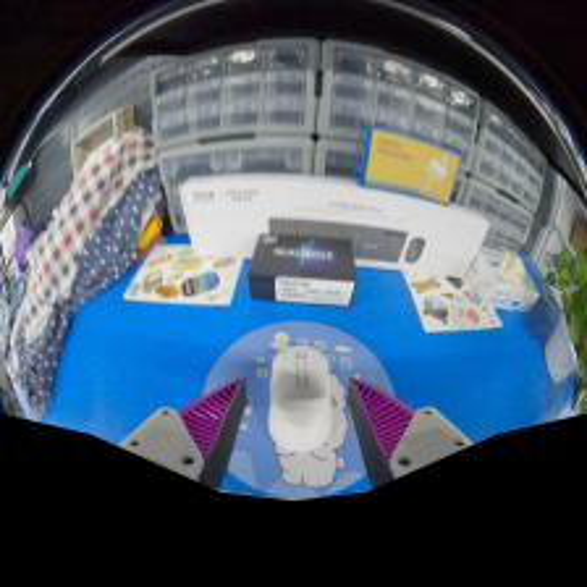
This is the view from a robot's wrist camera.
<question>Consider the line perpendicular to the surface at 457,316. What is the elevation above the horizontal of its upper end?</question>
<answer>90°</answer>
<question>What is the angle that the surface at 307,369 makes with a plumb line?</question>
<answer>68°</answer>
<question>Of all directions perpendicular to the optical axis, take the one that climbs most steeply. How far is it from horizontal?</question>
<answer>43°</answer>
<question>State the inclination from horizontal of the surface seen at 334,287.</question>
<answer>84°</answer>
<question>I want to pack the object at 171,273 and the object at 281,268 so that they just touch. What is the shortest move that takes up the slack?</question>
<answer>3.1cm</answer>
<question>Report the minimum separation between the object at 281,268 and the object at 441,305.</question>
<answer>11.1cm</answer>
